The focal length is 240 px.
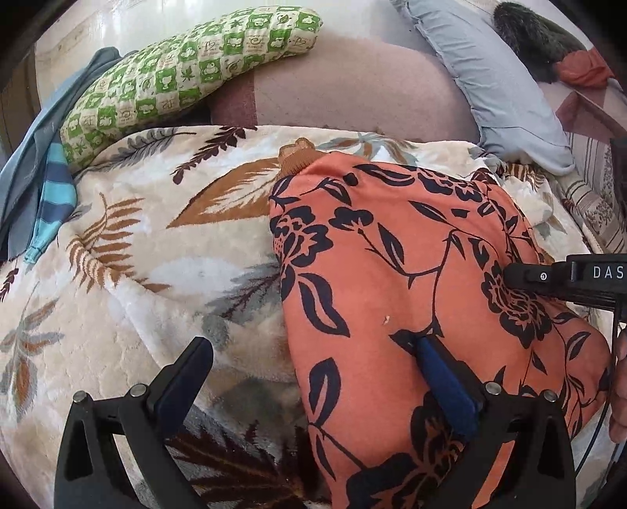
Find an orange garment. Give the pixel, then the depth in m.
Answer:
(391, 274), 0.111 m

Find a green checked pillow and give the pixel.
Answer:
[188, 78]

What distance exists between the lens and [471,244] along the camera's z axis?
0.422 ft

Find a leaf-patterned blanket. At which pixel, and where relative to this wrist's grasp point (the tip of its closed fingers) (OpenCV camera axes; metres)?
[137,274], offset (-0.145, -0.031, 0.030)

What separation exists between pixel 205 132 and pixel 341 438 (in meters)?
0.389

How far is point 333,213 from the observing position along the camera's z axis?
13.5 cm

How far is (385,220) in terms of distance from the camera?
134mm

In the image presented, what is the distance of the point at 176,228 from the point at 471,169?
0.385 meters

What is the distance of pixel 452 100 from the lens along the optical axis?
34.0 cm

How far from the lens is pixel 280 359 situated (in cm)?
12.1

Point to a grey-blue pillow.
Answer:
(490, 78)

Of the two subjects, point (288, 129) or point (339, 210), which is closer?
point (339, 210)

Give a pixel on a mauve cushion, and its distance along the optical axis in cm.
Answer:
[352,90], 34.4 cm

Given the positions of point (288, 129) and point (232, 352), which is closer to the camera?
point (232, 352)

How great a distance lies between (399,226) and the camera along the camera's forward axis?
13.1 centimetres

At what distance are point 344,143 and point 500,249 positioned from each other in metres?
0.259

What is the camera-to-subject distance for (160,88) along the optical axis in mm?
239

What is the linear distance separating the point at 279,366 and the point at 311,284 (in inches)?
1.93

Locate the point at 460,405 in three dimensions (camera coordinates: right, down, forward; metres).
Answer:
(0.051, 0.047, 0.061)

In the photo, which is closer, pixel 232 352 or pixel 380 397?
pixel 380 397

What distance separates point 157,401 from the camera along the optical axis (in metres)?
0.059

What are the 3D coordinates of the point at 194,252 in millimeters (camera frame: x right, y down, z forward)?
(-97, -14, 180)
